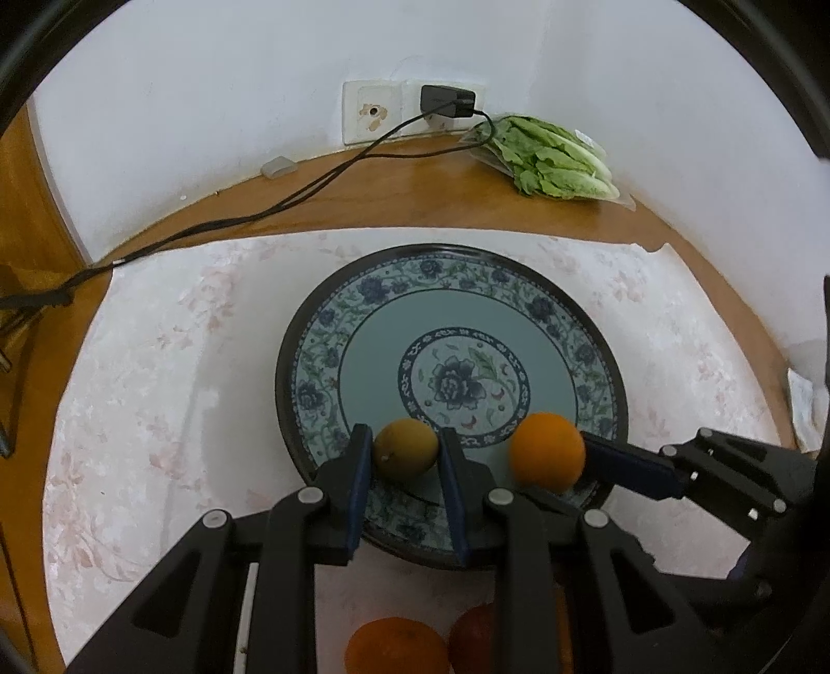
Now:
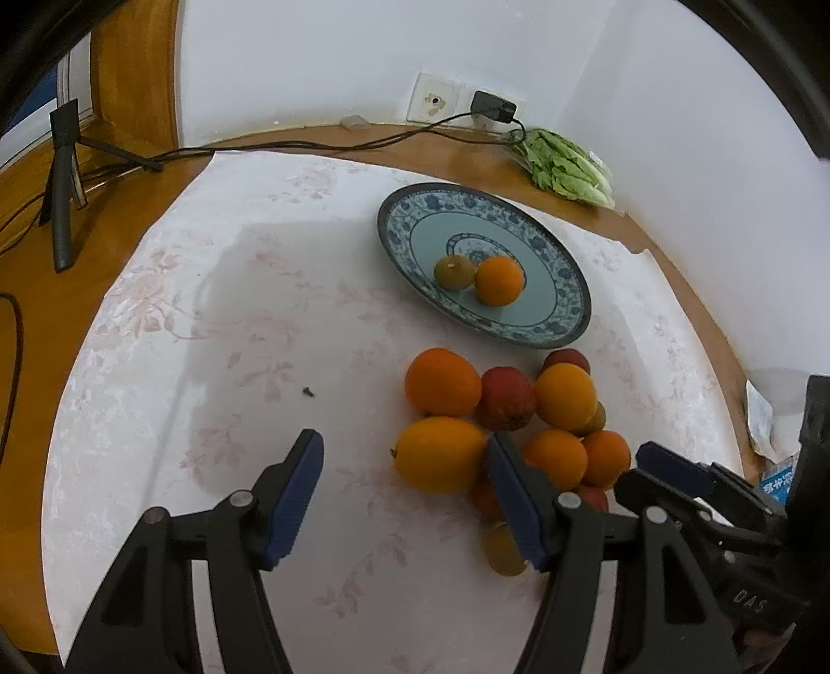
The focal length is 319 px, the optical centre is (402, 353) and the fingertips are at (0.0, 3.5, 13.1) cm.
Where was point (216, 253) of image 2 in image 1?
[111, 457]
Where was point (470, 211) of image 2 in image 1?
[434, 283]
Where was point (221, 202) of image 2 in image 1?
[111, 362]
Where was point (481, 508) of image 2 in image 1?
out of view
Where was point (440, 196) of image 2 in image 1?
[383, 274]
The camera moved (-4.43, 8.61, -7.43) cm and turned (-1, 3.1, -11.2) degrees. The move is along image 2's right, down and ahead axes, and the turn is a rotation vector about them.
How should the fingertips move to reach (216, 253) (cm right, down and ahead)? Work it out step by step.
In image 1: (111, 457)
Lens distortion: too large to triangulate
Depth by eye: about 17.3 cm
Right of the camera: about -12.0 cm
Down from the camera: about -6.5 cm
Offset = (right, down, depth) - fingertips = (-12.0, -6.5, 17.3) - (0.0, 3.5, 13.1) = (-12.0, -10.0, 4.2) cm
Between the fingers? no
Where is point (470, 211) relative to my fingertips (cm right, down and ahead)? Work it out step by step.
In image 1: (434, 283)
Lens distortion: too large to triangulate
Depth by eye: about 26.1 cm
Right of the camera: about 6.1 cm
Down from the camera: about -12.8 cm
Offset = (right, down, depth) - fingertips = (6.1, -12.8, 26.1) - (0.0, 3.5, 13.1) = (6.1, -16.3, 13.0) cm
Between the fingers? no
